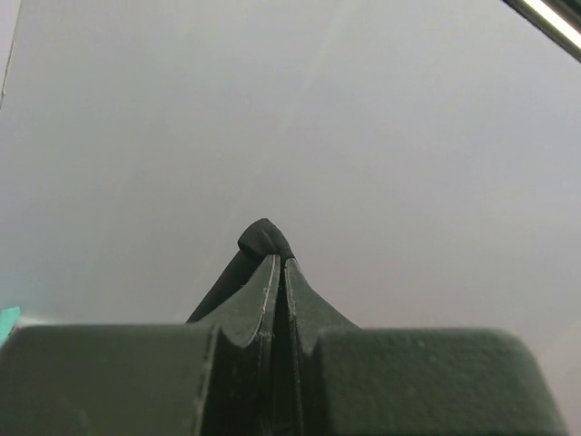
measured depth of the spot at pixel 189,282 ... 0.690 m.
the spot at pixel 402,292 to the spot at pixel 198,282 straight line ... 0.420 m.
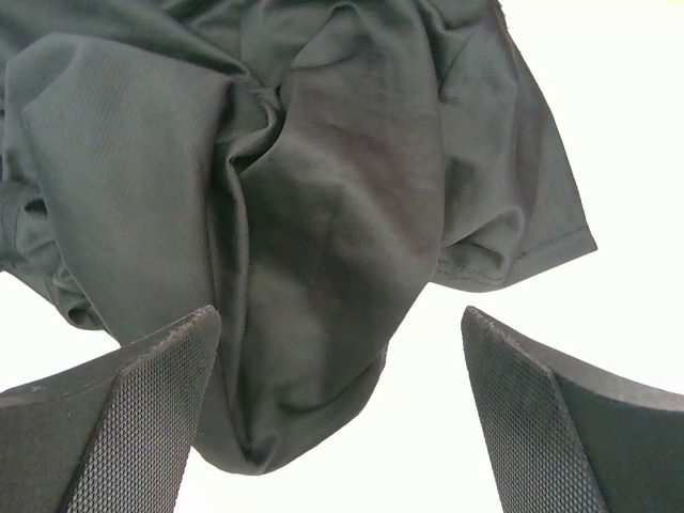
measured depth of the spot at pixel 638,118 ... 0.250 m.
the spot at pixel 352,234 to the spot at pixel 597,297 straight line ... 0.180 m.
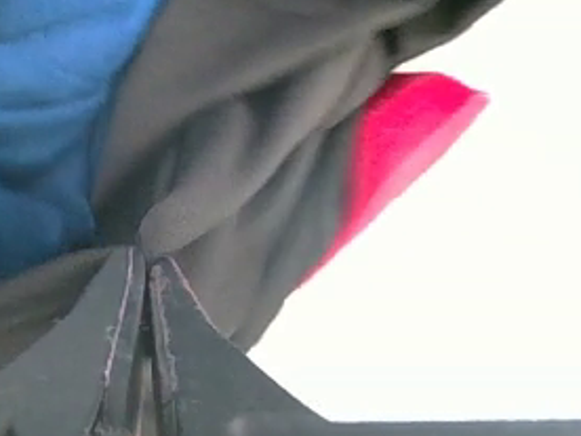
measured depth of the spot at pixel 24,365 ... 0.090 m.
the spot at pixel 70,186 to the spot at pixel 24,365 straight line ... 0.098 m.
